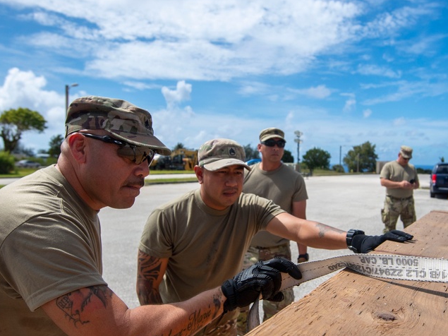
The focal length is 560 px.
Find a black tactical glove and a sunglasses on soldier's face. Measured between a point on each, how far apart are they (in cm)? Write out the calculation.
Black tactical glove: at (257, 283), depth ≈ 121.8 cm
Sunglasses on soldier's face: at (127, 149), depth ≈ 125.2 cm
Gap across the image ≈ 41.9 cm
Depth gap = 125.2 - 121.8 = 3.4 cm
Straight-line distance = sqrt(gap across the image^2 + depth gap^2) = sqrt(41.9^2 + 3.4^2) = 42.0 cm
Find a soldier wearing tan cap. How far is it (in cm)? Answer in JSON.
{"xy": [221, 241], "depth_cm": 191.2}
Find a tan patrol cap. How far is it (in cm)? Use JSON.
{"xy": [221, 154], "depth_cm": 195.8}
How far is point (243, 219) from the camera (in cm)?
195.4
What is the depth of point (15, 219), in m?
1.073
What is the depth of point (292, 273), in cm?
127.7
